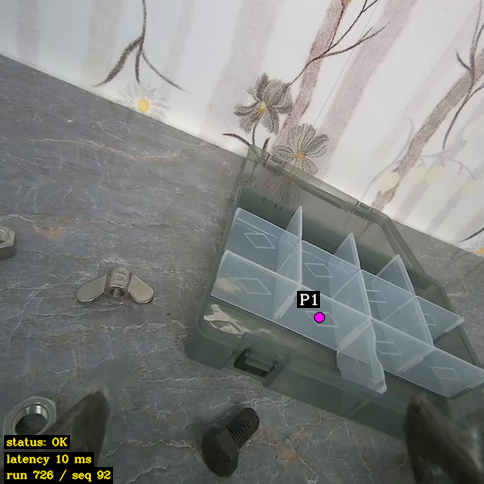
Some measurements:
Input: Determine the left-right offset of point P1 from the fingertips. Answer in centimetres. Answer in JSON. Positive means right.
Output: {"right_cm": 6}
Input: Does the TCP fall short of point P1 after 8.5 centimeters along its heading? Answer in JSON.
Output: {"estimate": true}
